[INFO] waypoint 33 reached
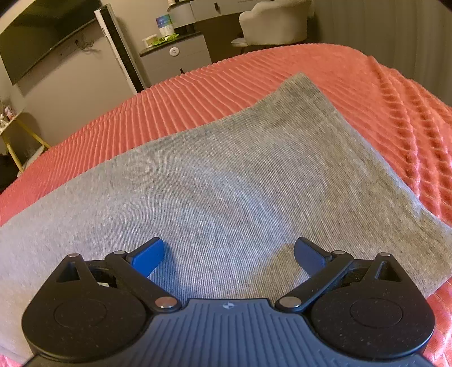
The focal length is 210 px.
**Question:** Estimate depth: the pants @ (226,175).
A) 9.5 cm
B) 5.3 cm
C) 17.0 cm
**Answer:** C)

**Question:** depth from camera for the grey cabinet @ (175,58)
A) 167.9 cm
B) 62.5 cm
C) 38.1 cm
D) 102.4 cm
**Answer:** D)

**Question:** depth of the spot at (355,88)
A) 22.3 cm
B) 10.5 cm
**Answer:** A)

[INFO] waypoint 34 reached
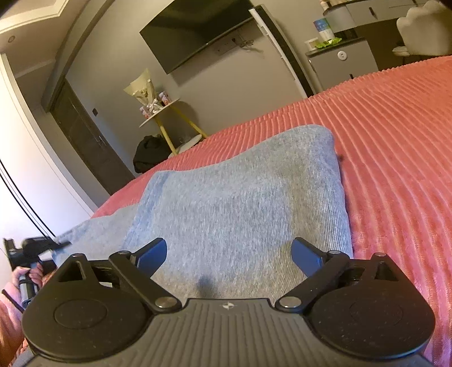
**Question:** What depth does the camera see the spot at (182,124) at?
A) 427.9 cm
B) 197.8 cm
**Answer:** B)

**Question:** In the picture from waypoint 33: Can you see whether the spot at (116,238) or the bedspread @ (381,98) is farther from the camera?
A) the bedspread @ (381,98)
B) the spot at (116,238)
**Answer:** A)

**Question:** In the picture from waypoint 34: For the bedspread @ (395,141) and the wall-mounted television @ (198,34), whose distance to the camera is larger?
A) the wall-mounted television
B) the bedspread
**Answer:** A)

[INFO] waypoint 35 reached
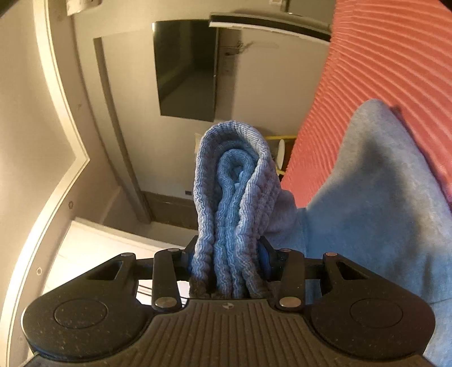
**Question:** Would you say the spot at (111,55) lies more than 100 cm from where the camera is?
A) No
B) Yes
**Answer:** B)

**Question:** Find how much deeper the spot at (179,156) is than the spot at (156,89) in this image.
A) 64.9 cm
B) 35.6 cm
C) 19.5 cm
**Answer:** A)

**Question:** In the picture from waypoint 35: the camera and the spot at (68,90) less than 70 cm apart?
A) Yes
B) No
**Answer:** B)

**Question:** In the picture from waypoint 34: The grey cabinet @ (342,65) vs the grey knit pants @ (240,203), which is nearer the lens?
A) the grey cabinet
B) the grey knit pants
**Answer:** B)

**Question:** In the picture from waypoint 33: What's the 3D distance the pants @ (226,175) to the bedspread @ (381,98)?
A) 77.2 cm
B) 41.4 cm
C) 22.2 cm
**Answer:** C)

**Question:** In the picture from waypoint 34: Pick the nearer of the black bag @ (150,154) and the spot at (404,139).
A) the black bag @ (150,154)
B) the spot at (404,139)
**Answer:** B)

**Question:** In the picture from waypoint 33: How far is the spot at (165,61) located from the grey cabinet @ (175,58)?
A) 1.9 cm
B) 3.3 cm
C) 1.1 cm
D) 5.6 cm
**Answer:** D)

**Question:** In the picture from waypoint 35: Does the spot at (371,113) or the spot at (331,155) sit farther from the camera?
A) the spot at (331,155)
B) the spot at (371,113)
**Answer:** A)

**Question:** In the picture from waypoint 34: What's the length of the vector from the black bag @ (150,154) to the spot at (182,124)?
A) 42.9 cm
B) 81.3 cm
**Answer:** A)

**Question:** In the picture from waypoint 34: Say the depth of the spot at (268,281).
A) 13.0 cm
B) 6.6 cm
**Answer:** A)

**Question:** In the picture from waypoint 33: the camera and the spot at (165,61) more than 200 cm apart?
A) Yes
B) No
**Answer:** B)

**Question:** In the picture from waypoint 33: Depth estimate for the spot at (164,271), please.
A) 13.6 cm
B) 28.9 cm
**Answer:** A)

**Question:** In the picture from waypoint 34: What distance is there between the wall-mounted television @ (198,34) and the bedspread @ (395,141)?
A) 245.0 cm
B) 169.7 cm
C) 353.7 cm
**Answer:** B)

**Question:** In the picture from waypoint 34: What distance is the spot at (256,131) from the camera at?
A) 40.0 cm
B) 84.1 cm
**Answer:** A)

